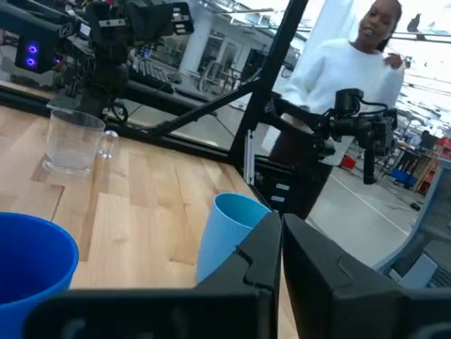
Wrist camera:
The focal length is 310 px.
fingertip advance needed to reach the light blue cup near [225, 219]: 19 centimetres.
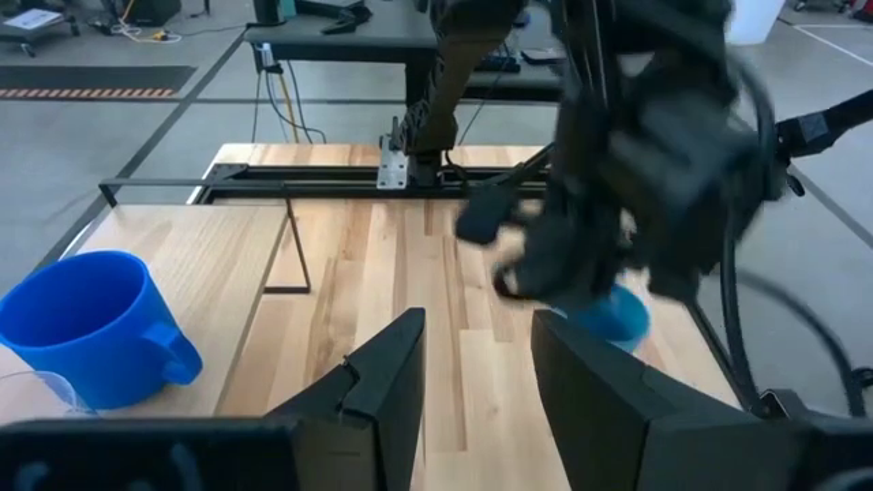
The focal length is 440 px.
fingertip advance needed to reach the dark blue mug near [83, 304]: 19 centimetres.
